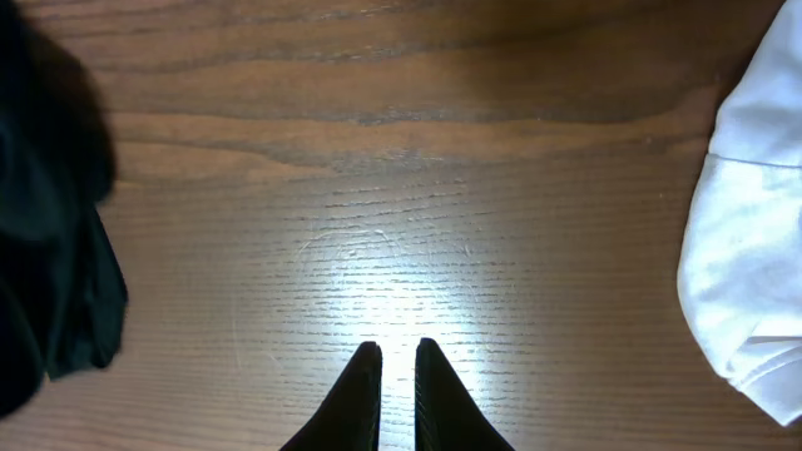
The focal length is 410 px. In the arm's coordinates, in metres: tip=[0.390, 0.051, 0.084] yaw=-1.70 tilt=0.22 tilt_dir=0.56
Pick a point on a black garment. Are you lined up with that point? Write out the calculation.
Black garment: pixel (63, 287)
Spot straight below the gripper: (427, 246)
Offset right in the image ~ -0.197 m
Offset up in the image ~ -0.034 m
Image right, in the arm's axes = (cos(yaw), sin(yaw)) = (cos(-1.70), sin(-1.70)) = (-0.129, -0.992)
Image up, in the arm's axes = (-sin(yaw), cos(yaw)) = (0.992, -0.129)
Move = offset right * image right + offset up * image up = -0.197 * (-0.129, -0.992) + (-0.034) * (0.992, -0.129) = (-0.008, 0.200) m
Target = tip + move = (0.390, 0.051) + (-0.008, 0.200) = (0.382, 0.251) m
Length of the move = sqrt((-0.008)**2 + 0.200**2) = 0.200 m
Lined up (within 0.02 m)? 0.200 >= 0.02, so no
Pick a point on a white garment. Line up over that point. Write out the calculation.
White garment: pixel (739, 277)
Spot straight below the gripper: (427, 246)
Offset right in the image ~ 0.121 m
Offset up in the image ~ -0.001 m
Image right, in the arm's axes = (cos(yaw), sin(yaw)) = (cos(-1.70), sin(-1.70)) = (-0.129, -0.992)
Image up, in the arm's axes = (-sin(yaw), cos(yaw)) = (0.992, -0.129)
Move = offset right * image right + offset up * image up = 0.121 * (-0.129, -0.992) + (-0.001) * (0.992, -0.129) = (-0.017, -0.120) m
Target = tip + move = (0.390, 0.051) + (-0.017, -0.120) = (0.373, -0.069) m
Length of the move = sqrt((-0.017)**2 + (-0.120)**2) = 0.121 m
Lined up to begin with (within 0.02 m)? 0.121 >= 0.02, so no
